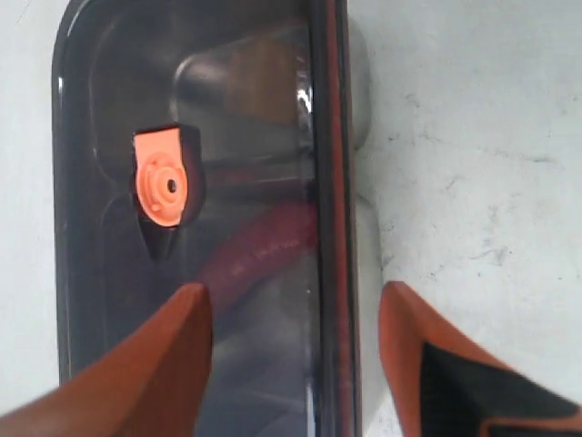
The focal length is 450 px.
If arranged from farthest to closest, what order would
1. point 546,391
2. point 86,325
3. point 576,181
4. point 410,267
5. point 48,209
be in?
1. point 48,209
2. point 86,325
3. point 410,267
4. point 576,181
5. point 546,391

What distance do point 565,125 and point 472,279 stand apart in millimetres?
67

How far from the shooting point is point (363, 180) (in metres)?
0.203

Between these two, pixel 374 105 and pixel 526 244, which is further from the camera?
pixel 374 105

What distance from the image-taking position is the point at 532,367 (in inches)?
6.81

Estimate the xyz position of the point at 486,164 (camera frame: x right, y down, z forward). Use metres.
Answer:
(0.077, -0.013, 0.177)

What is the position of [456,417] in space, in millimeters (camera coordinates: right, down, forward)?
(26, 34, 71)

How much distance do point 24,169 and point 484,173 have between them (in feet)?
1.084

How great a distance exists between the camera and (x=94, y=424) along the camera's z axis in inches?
2.36

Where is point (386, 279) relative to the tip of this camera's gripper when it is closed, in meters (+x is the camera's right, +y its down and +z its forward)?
(0.041, 0.004, 0.079)

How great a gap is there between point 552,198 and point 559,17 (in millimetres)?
65

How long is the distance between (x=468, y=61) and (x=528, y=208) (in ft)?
0.202

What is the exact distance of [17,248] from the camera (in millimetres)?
356

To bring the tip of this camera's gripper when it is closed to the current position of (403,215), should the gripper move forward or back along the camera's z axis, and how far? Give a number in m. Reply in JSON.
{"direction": "forward", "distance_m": 0.075}

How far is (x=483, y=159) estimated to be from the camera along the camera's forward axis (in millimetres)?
177

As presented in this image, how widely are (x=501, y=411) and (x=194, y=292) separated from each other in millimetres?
68

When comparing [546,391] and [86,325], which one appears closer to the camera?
[546,391]

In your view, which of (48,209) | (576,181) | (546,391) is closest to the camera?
(546,391)

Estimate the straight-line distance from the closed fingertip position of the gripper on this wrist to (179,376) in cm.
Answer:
3.7

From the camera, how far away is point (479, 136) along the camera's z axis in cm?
17.8

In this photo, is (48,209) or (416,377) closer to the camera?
(416,377)

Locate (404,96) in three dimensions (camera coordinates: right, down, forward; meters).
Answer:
(0.049, -0.043, 0.192)

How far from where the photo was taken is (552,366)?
16.9cm

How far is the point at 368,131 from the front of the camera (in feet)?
0.658

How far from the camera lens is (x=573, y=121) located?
0.532 ft

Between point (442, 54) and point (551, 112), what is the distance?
0.047 metres

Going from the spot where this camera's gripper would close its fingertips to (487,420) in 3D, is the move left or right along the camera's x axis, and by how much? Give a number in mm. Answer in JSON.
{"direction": "right", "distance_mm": 25}
